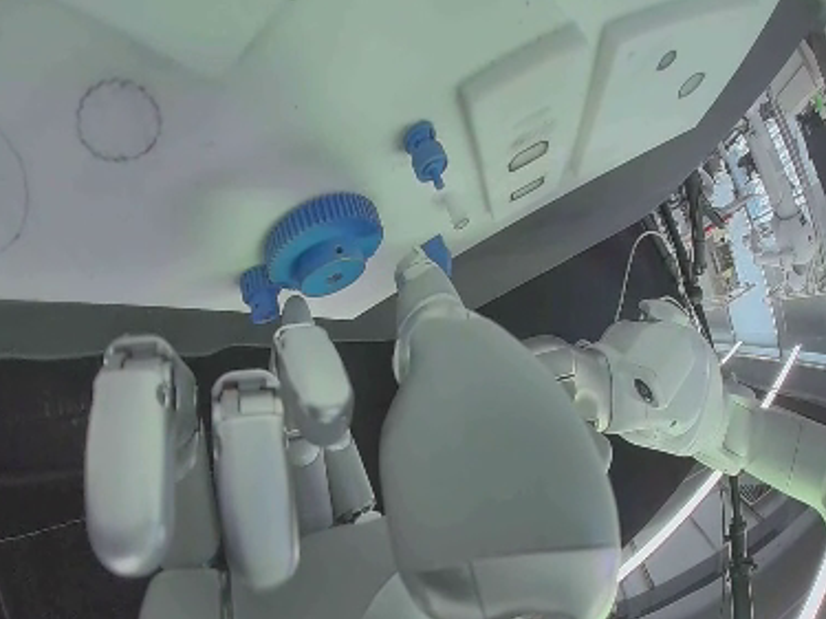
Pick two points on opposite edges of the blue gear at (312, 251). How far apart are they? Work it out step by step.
Actual size ≈ 5.7 cm
Edge pixels: (269, 273), (379, 218)
Size in pixels = √((379 - 269)² + (273 - 218)²) = 123 px
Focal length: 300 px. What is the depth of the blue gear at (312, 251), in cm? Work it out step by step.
Depth = focal length × actual size / size in pixels = 300 × 5.7 / 123 = 13.9 cm
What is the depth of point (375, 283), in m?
0.25
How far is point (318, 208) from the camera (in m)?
0.12
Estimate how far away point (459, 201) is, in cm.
17.1
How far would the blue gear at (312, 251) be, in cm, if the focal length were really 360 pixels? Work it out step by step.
Depth = focal length × actual size / size in pixels = 360 × 5.7 / 123 = 16.7 cm
